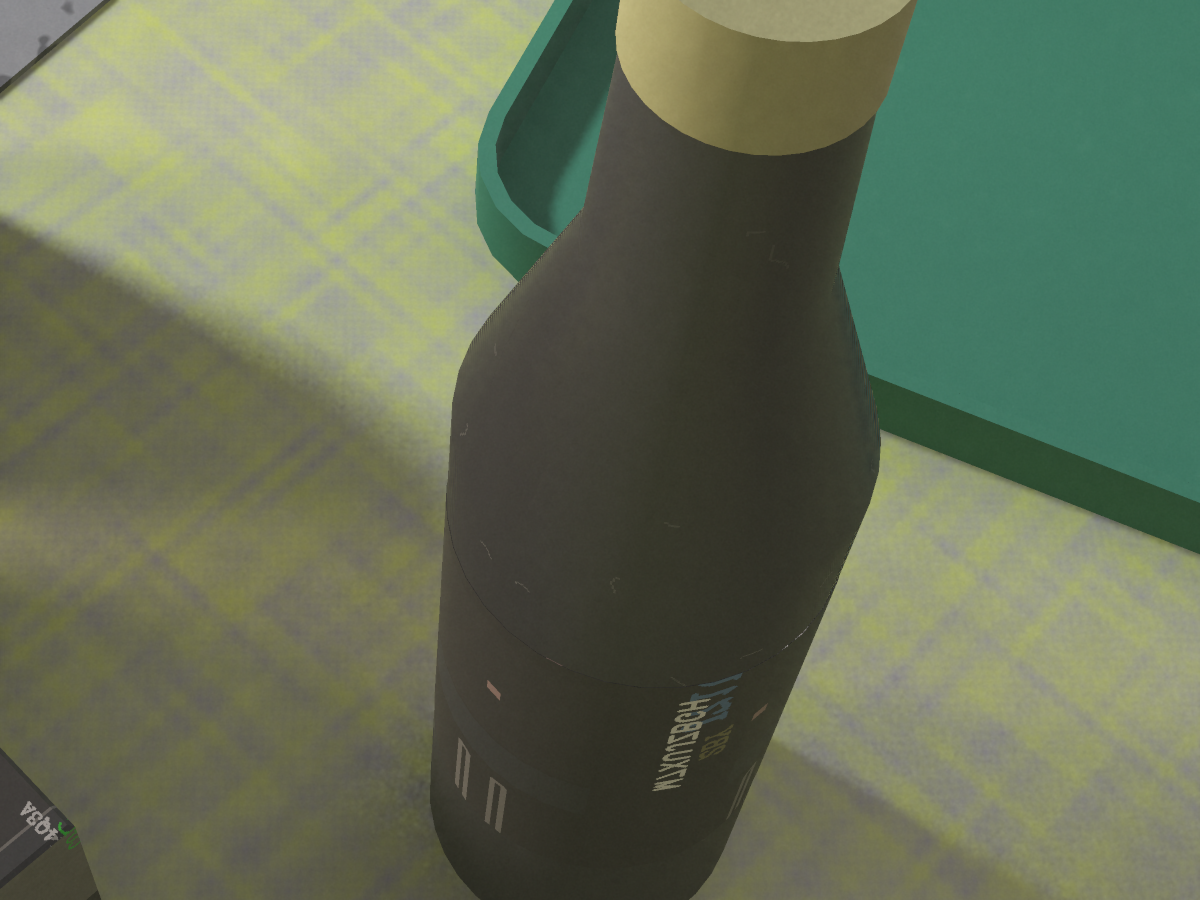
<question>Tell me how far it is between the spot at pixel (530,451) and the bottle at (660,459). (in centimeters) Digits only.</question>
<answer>1.9</answer>
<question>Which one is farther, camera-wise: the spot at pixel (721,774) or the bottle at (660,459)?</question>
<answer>spot at pixel (721,774)</answer>
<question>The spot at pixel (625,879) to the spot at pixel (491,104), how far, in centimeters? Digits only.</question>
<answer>20.9</answer>
